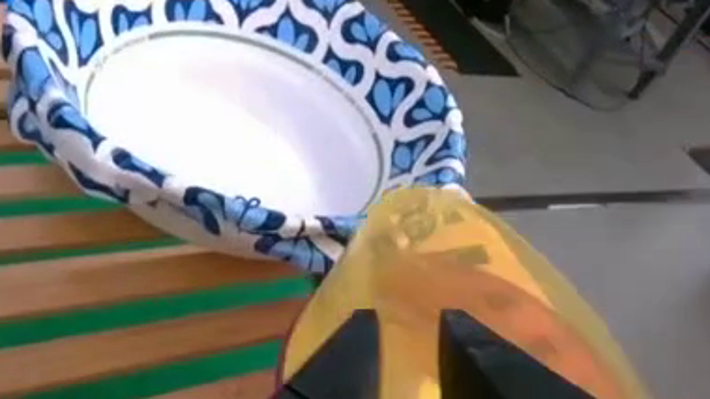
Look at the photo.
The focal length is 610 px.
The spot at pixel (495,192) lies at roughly 2.22 m from the camera.
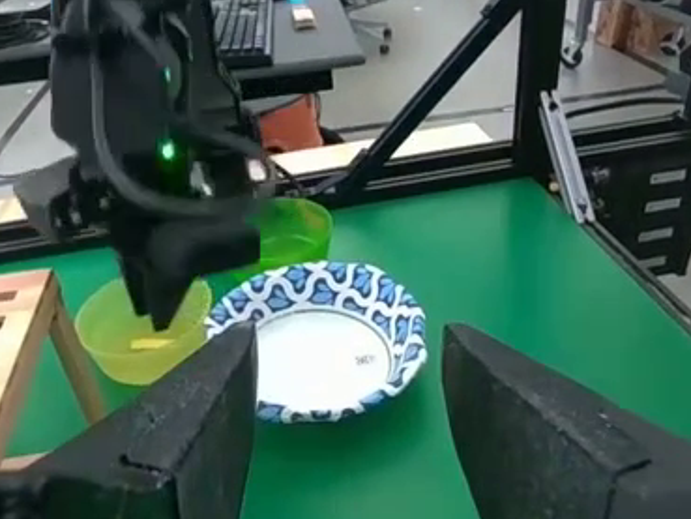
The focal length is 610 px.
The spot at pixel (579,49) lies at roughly 3.36 m from the camera.
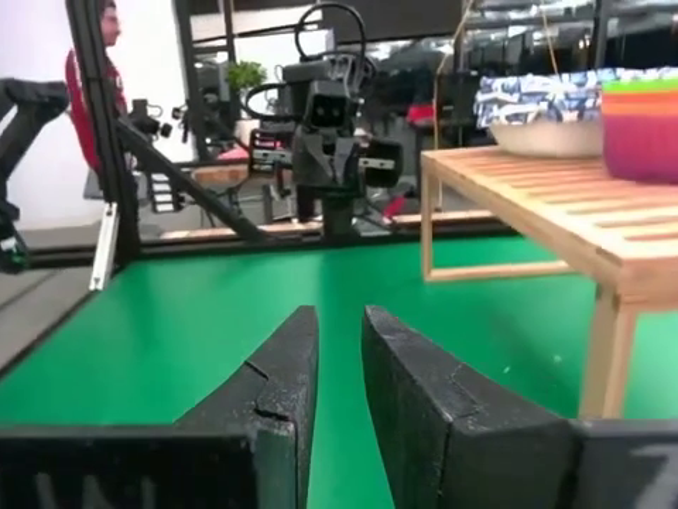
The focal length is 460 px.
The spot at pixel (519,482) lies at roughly 0.05 m from the camera.
